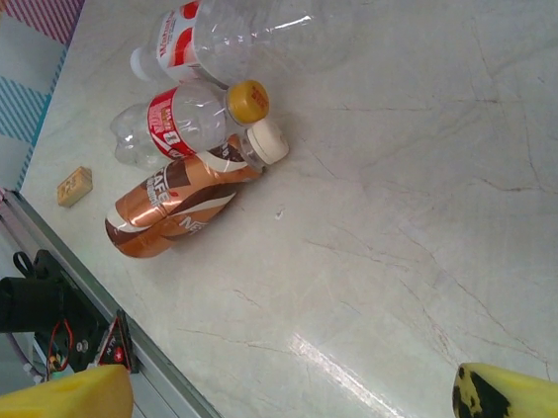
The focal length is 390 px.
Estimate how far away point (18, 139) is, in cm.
64.4
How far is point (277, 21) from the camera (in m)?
0.258
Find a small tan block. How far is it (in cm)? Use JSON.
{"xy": [77, 185], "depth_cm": 47.6}
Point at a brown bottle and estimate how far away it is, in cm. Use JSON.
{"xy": [176, 202], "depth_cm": 29.9}
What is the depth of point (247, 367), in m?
0.297
